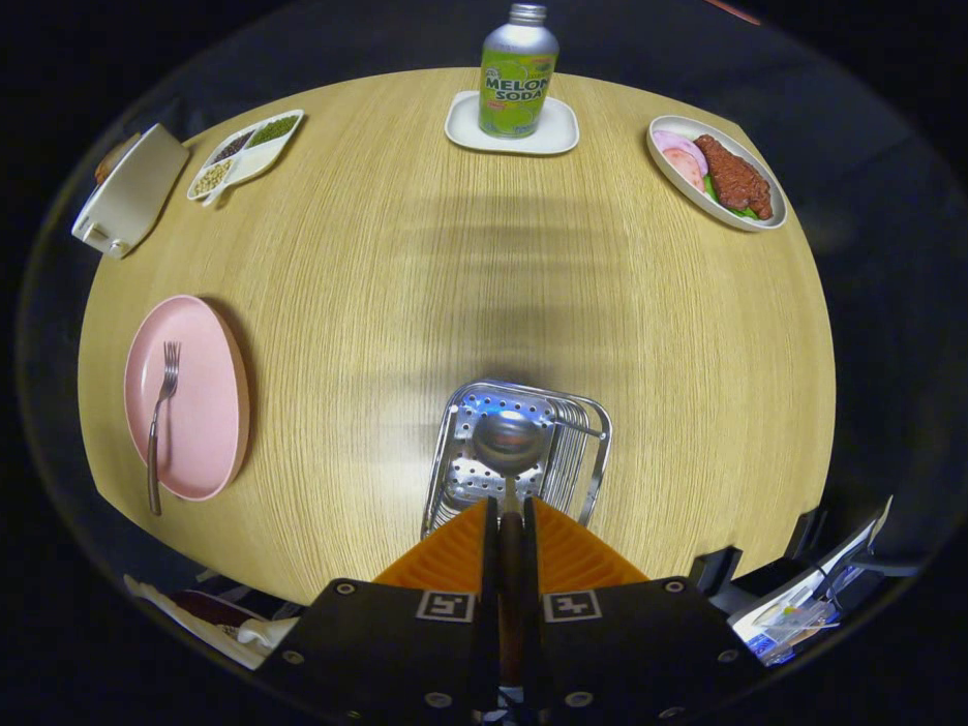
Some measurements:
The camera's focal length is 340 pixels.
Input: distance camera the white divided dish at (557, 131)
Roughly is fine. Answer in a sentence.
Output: It's about 27 cm away.
